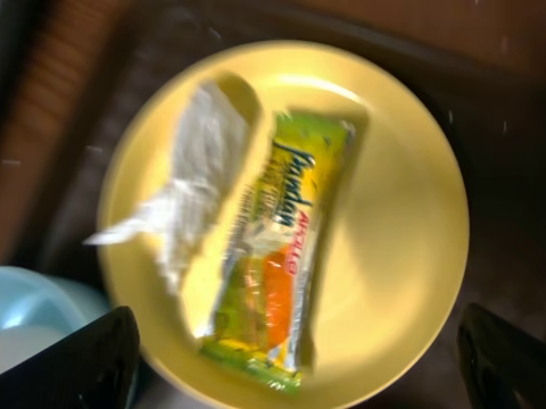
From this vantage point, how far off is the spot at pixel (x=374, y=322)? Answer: around 18.4 cm
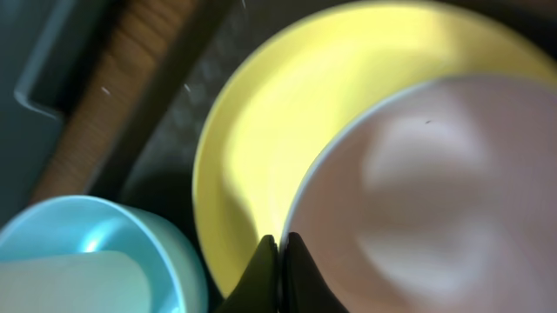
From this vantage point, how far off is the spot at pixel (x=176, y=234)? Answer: around 16.8 cm
